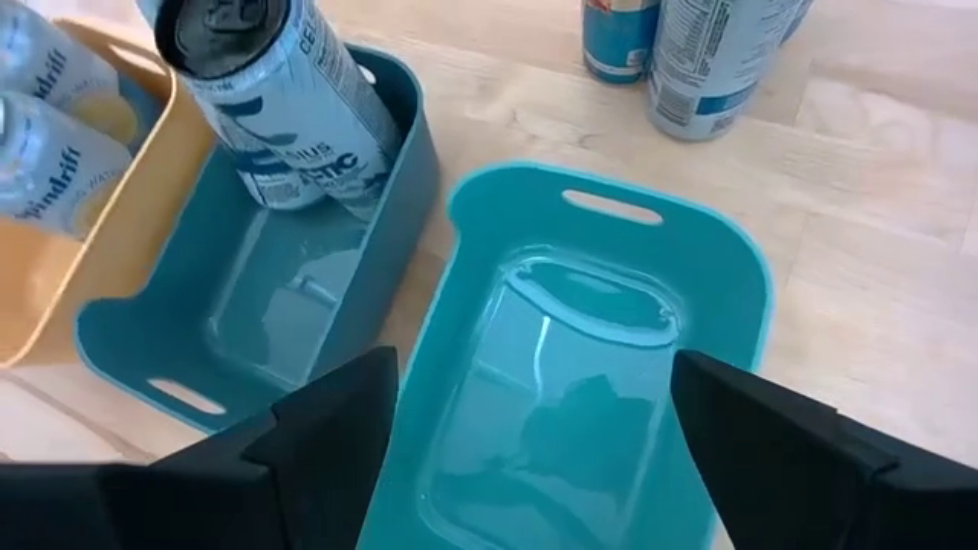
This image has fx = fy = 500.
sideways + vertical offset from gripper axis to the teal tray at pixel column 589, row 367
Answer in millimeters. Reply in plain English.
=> Aligning the claw with the teal tray at pixel column 589, row 367 in the gripper's own frame takes 43 mm right and 86 mm down.
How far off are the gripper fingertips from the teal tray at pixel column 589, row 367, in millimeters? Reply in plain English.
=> Straight-line range from the fingertips to the teal tray at pixel column 589, row 367: 172 mm.
